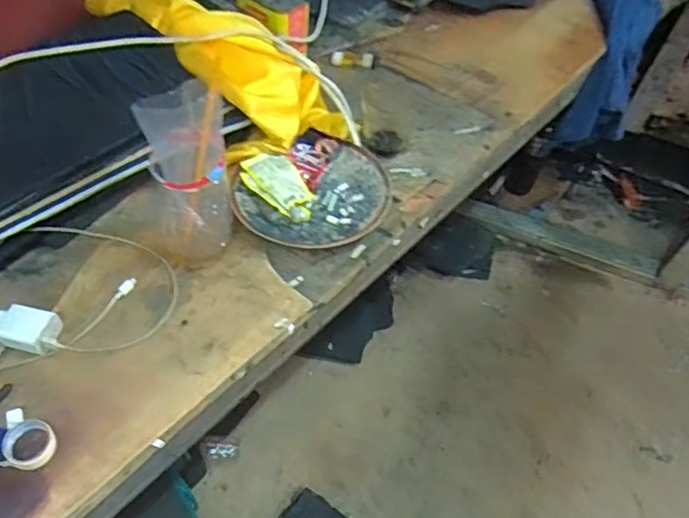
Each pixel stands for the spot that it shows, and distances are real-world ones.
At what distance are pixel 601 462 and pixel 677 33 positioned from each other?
4.040 feet

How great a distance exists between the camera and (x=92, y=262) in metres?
0.709

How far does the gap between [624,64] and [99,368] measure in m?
0.993

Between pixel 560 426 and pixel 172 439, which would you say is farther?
pixel 560 426

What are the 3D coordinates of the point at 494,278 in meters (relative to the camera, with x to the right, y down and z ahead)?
(0.409, 0.067, 1.759)

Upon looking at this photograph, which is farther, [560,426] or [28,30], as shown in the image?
[560,426]

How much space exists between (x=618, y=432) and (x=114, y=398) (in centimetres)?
131.9

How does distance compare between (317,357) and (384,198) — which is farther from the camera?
(317,357)

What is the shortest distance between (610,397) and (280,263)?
116.4cm

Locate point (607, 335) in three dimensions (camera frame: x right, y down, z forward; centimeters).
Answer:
(68.0, 21.4, 167.4)

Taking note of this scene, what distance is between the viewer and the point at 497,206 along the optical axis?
75.74 inches

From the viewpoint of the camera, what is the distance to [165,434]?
0.572 m

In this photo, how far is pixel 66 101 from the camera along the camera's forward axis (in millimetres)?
731

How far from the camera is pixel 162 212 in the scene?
67.9 centimetres

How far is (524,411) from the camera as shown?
5.002 feet

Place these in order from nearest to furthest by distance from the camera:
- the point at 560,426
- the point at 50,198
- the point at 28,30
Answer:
the point at 50,198 → the point at 28,30 → the point at 560,426

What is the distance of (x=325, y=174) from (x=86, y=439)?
459 millimetres

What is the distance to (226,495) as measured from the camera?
4.195 feet

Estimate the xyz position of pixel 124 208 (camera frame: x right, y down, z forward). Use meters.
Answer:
(-0.296, -0.066, 0.774)

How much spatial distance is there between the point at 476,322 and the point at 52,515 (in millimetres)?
1305

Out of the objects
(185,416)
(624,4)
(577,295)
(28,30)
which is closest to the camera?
(185,416)

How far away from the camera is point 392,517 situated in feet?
4.333

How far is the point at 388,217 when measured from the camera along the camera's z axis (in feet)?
2.563
